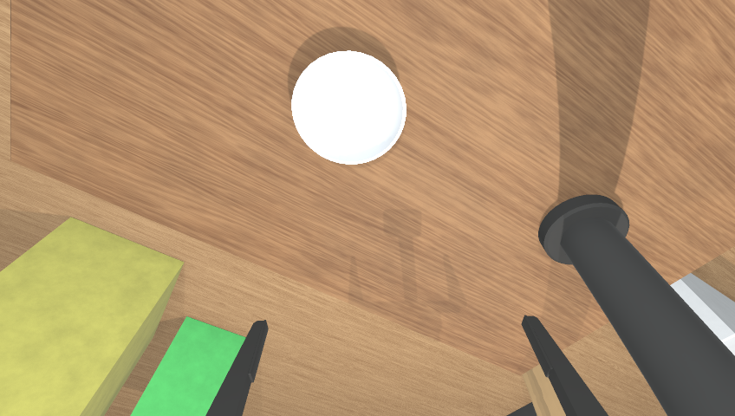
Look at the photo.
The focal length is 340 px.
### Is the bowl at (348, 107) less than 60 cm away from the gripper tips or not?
yes

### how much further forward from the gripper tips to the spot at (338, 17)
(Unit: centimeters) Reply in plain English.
The axial distance from the jaws to the spot at (338, 17) is 23.9 cm.

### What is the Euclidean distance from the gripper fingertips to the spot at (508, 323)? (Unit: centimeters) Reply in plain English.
Distance from the fingertips to the spot at (508, 323): 44.0 cm.

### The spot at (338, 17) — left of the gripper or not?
yes

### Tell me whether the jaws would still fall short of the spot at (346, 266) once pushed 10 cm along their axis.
yes

